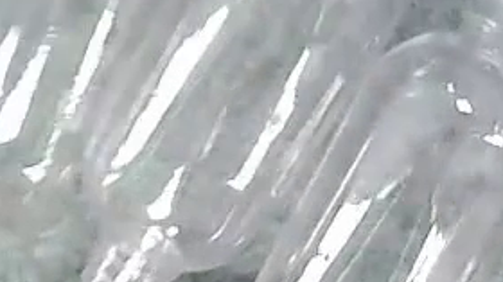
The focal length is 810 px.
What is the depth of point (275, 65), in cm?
18.5
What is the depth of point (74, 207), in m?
0.20
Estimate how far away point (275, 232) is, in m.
0.19
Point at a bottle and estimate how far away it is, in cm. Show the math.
Pixel: (383, 254)
Endpoints: (310, 183), (480, 276)
Apparent span = √((480 − 310)² + (276 − 183)²) = 194 px
Physical span ≈ 4.5 cm
Depth = focal length × physical span / apparent span = 810 × 4.5 / 194 = 18.8 cm
